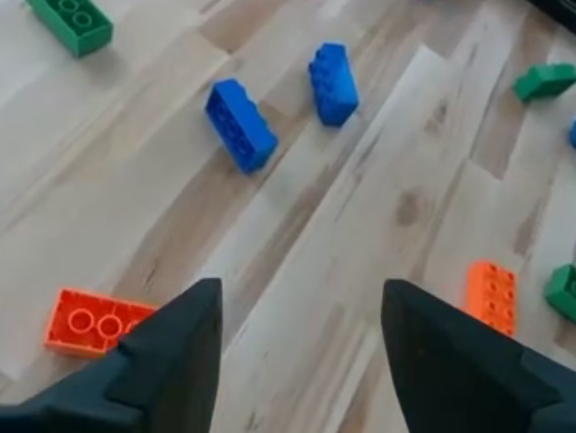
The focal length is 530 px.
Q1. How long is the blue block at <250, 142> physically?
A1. 70 mm

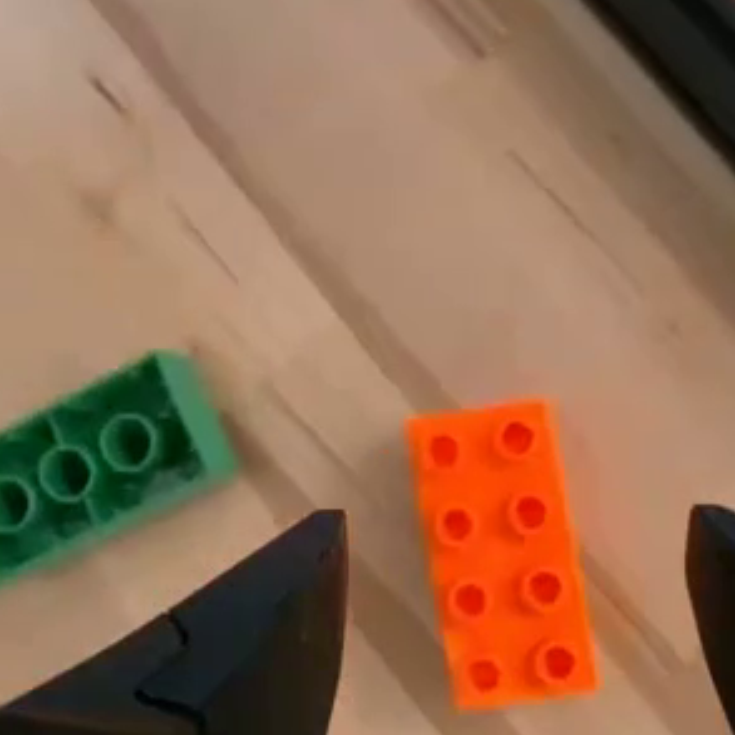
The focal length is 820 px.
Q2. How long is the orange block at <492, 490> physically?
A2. 63 mm

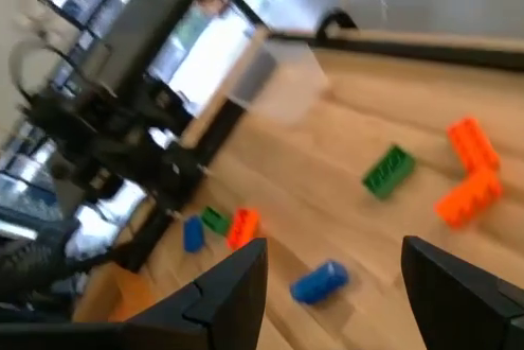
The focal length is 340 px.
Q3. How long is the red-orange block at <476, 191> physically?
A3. 63 mm

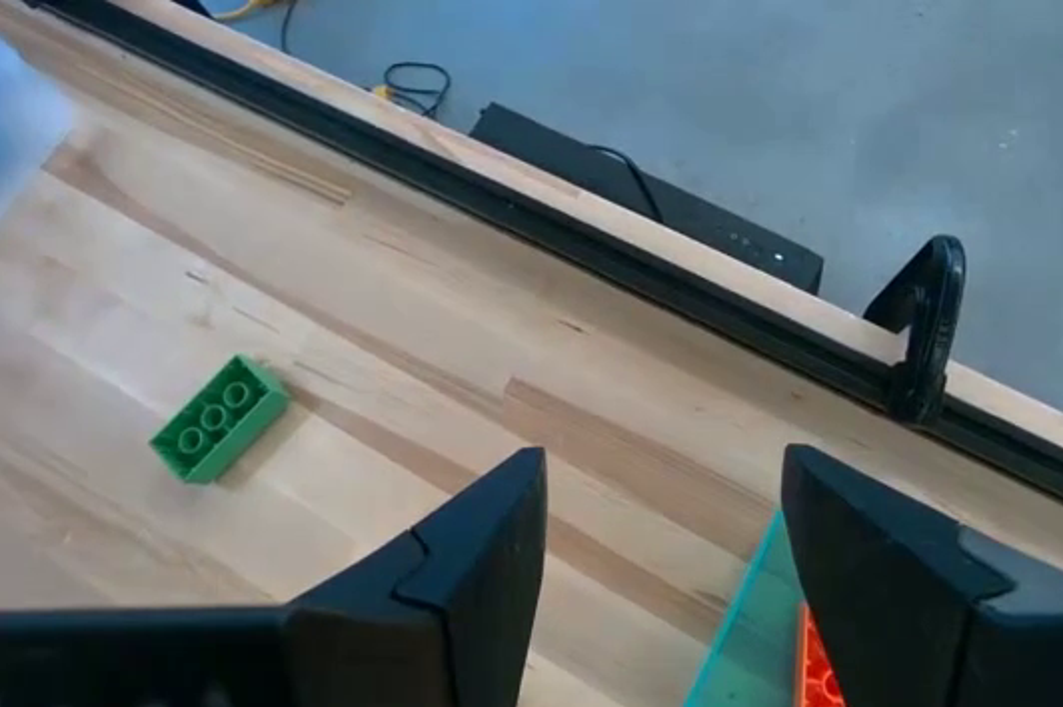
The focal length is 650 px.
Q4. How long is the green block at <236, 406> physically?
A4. 71 mm

